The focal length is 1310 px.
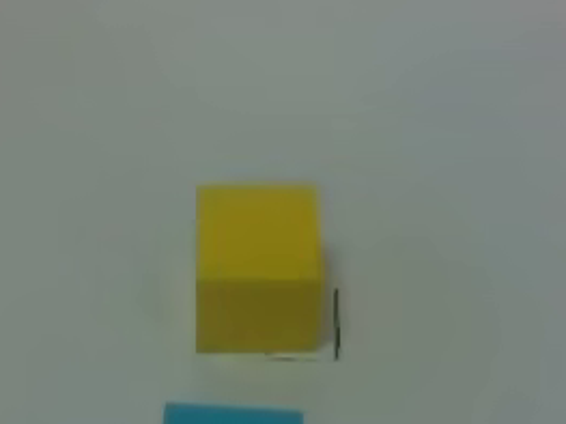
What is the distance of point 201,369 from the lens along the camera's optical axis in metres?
0.437

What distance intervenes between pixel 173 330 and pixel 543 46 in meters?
0.215

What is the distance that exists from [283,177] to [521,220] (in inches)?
3.55

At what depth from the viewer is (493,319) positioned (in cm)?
46.1

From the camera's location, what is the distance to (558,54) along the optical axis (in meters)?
0.561

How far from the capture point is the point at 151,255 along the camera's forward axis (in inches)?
18.53

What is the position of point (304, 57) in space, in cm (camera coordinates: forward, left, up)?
(55.1, -0.9, 6.4)

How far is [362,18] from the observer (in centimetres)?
57.0

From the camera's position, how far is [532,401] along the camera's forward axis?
0.438 metres

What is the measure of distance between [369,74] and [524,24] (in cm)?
7.5

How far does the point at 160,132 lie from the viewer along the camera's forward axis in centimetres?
51.5

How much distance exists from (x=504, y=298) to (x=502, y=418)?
5.2 centimetres

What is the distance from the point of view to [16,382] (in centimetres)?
42.8

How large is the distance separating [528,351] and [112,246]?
15.1cm

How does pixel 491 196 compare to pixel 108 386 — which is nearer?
pixel 108 386

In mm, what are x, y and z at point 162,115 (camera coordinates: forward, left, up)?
(521, 48, 38)

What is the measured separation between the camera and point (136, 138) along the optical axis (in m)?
0.511

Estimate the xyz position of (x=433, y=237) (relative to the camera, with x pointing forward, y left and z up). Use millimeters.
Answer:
(486, -55, -10)

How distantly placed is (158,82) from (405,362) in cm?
16.4

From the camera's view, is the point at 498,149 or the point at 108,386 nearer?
the point at 108,386
